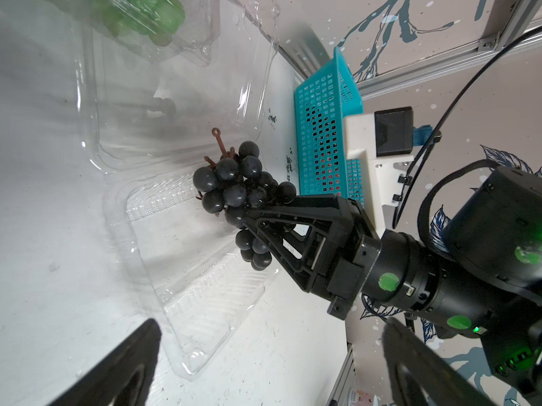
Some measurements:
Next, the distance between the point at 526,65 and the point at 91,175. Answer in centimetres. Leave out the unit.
82.8
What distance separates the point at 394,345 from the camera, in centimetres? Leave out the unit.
8.8
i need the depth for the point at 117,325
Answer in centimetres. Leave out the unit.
17.6
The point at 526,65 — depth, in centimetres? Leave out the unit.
50.7
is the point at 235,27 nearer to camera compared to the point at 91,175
nope
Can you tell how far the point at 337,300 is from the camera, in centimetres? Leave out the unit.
16.7
